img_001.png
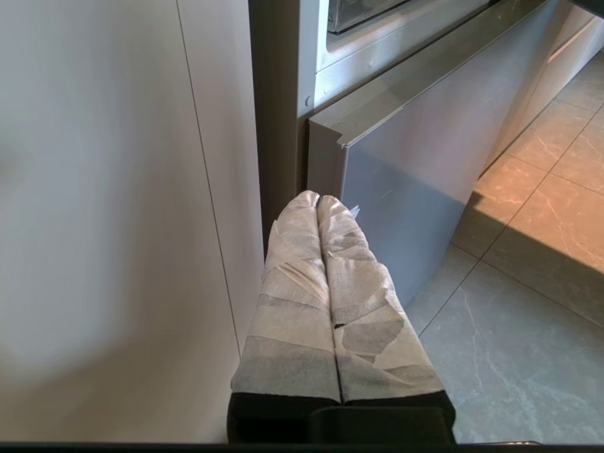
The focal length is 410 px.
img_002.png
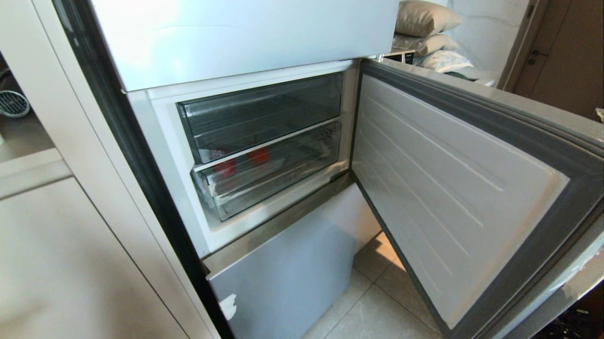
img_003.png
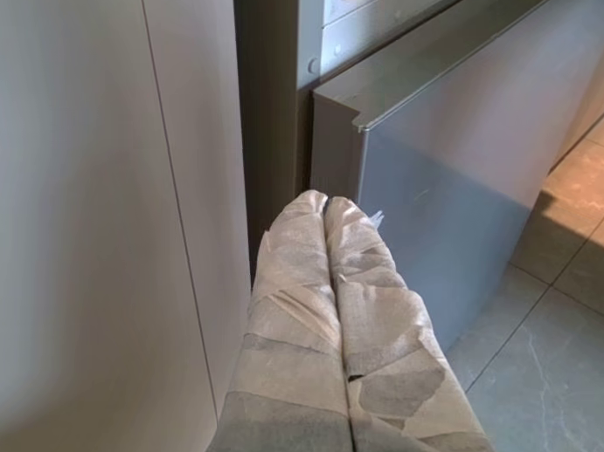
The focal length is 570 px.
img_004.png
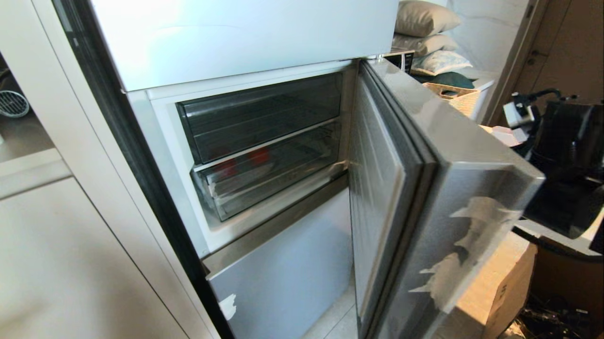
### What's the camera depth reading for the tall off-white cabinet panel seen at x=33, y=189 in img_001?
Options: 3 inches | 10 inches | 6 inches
10 inches

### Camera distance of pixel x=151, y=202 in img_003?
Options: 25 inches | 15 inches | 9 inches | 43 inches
15 inches

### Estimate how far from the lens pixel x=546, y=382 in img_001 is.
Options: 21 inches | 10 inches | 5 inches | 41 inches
41 inches

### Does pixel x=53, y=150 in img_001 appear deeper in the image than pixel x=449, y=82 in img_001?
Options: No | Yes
No

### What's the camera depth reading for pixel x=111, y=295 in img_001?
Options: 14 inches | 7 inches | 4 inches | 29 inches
14 inches

